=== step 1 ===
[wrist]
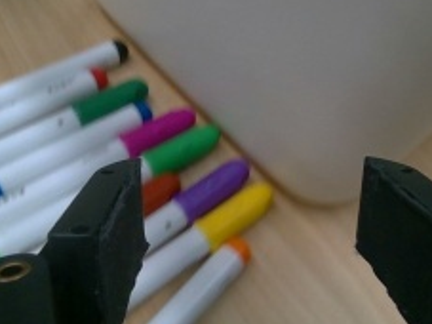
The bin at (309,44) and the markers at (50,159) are 14.1 centimetres apart.
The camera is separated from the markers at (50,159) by 21.3 centimetres.
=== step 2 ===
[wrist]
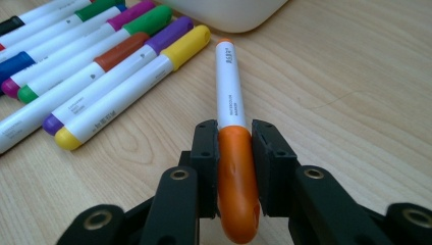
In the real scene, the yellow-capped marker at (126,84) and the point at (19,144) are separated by 7.8 centimetres, point to point.
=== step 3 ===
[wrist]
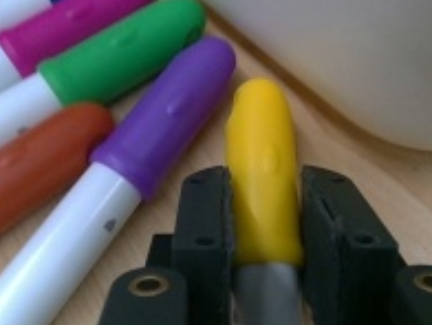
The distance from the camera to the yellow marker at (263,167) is 9.4 centimetres.
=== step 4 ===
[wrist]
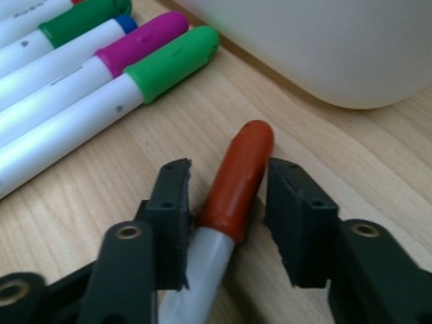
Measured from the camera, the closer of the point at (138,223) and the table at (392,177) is the point at (138,223).
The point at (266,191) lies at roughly 9.2 centimetres from the camera.
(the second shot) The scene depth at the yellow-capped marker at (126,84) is 15.1 centimetres.
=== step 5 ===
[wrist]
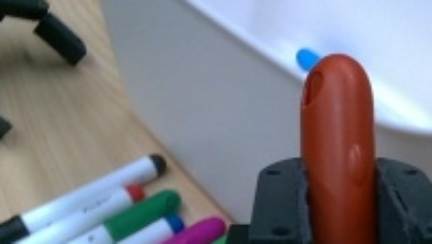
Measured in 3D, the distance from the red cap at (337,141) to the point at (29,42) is 40.3 centimetres.
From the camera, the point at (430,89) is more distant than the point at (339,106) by 22.3 centimetres.
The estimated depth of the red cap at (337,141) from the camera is 9.7 centimetres.
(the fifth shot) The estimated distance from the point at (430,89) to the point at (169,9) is 20.7 centimetres.
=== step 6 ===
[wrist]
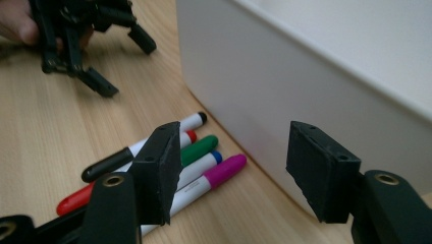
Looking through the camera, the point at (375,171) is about 6.8 centimetres away.
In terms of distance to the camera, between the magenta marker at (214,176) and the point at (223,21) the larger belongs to the magenta marker at (214,176).
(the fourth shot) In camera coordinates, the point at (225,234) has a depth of 8.4 centimetres.
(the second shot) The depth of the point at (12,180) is 13.1 centimetres.
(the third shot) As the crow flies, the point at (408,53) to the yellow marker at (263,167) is 3.4 centimetres.
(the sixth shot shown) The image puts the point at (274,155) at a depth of 18.8 centimetres.
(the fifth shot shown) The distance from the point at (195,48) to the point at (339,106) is 11.9 centimetres.
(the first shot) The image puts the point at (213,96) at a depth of 22.5 centimetres.
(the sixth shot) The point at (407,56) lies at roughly 22.5 centimetres from the camera.
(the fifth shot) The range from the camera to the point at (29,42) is 44.8 centimetres.
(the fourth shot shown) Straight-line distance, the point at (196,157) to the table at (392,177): 7.8 centimetres.
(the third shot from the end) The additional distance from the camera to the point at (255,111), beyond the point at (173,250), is 6.3 centimetres.
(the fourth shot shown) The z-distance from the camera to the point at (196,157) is 12.1 centimetres.
